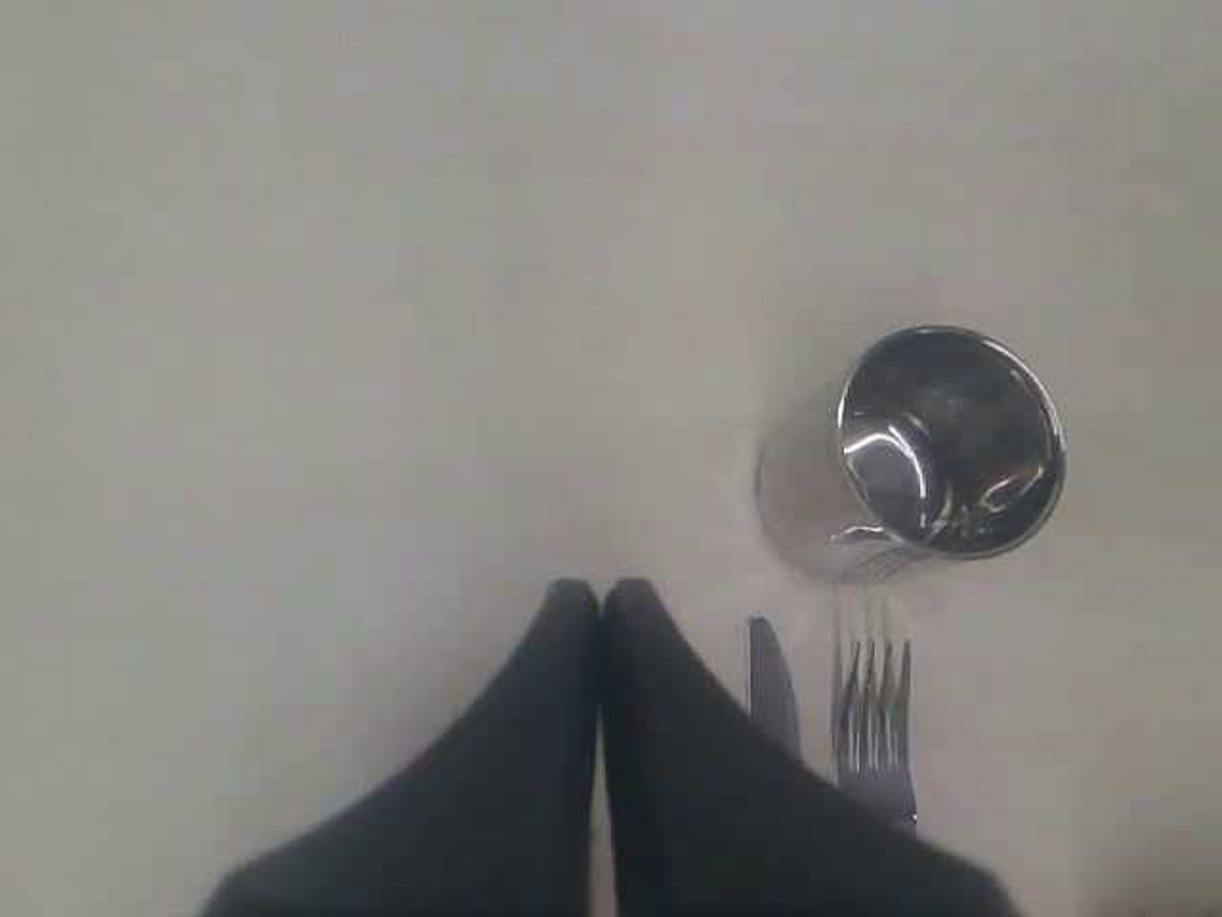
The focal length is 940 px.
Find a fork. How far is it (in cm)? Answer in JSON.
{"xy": [871, 696], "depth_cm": 32.1}
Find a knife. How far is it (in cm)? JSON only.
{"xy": [770, 686], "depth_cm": 31.8}
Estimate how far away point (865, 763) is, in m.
0.314
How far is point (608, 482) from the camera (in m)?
0.331
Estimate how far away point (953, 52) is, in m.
0.410
